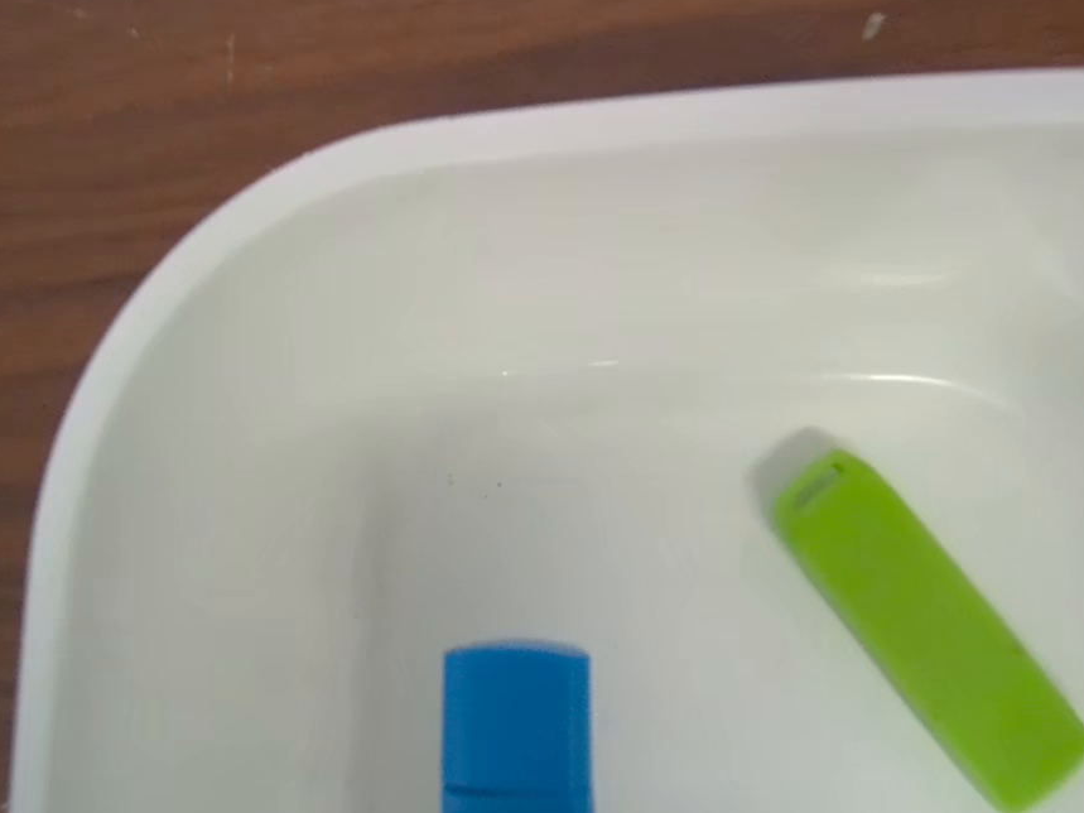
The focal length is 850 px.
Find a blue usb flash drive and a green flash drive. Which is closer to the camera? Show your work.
Blue usb flash drive: at (519, 750), depth ≈ 9.1 cm
Green flash drive: at (930, 614), depth ≈ 14.2 cm
Compare the depths: 9.1 < 14.2
Closer to the camera: blue usb flash drive
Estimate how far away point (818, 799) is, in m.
0.147
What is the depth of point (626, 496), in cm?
15.6
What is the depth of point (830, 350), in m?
0.153
